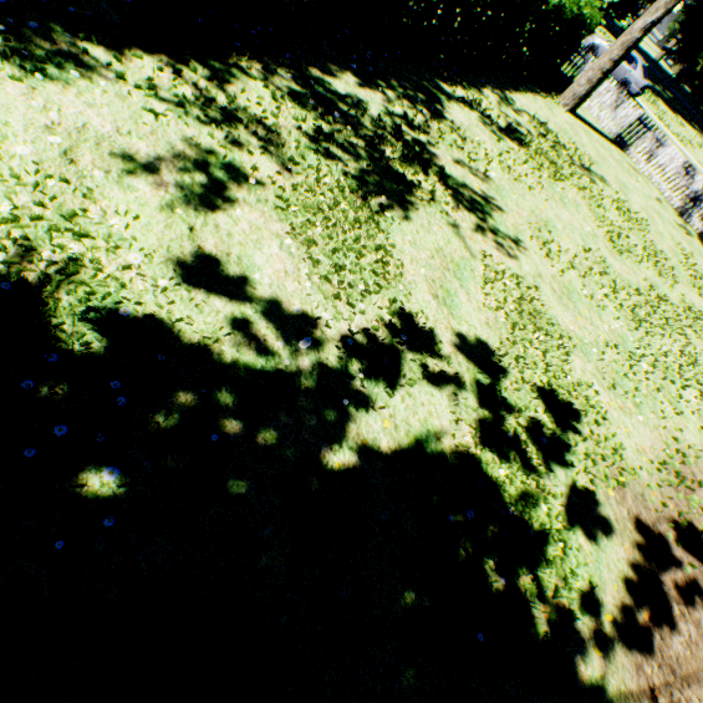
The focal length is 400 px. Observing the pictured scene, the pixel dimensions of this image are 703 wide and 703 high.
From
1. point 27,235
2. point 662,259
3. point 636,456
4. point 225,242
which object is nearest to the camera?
point 27,235

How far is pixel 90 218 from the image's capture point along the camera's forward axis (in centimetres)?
356

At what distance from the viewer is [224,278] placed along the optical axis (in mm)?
3997

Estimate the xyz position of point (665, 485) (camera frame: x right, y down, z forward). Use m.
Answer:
(4.89, 2.09, 6.32)

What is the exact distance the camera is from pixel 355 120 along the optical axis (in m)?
6.80

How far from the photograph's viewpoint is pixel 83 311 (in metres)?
3.12

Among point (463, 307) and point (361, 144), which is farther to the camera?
point (361, 144)

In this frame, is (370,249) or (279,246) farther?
(370,249)

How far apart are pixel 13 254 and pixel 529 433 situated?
18.6 feet

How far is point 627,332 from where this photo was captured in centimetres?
834

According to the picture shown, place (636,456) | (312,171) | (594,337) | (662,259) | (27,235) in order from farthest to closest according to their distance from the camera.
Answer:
1. (662,259)
2. (594,337)
3. (636,456)
4. (312,171)
5. (27,235)

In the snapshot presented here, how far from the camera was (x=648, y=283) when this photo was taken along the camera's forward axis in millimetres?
10497

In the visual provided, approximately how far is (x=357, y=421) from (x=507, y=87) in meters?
13.4

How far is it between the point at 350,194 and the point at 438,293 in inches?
75.2

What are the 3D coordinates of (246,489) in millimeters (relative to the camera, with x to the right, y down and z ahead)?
(-837, 1103, 3192)

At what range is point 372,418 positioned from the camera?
4.12 m

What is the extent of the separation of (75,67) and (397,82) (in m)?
6.37

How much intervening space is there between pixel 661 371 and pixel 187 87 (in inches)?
386

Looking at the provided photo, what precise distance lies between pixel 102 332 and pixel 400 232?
13.8 feet

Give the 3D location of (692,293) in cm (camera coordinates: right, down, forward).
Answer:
(1022, -176, 1206)

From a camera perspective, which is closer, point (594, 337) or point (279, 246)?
point (279, 246)

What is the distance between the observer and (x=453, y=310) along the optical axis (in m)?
5.68

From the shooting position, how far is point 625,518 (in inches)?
214
